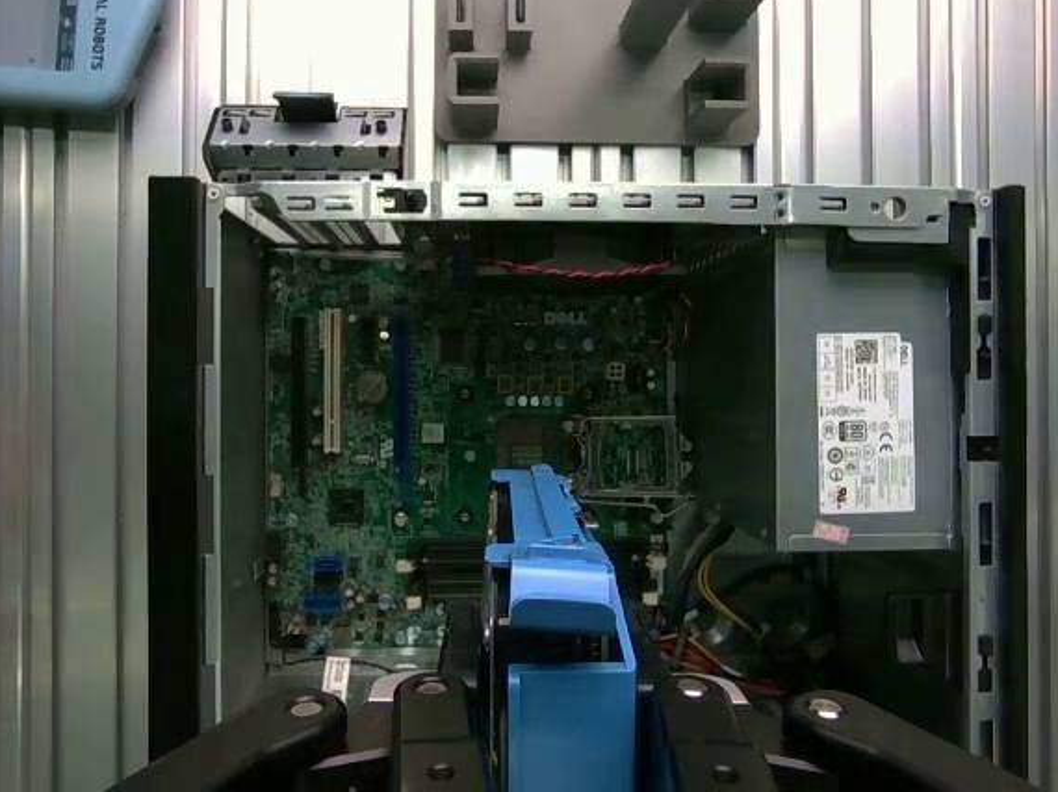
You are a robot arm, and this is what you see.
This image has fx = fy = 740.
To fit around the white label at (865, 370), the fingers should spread 4.1 centimeters.
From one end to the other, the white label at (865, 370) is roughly 7.7 centimeters.
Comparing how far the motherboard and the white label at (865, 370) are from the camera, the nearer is the white label.
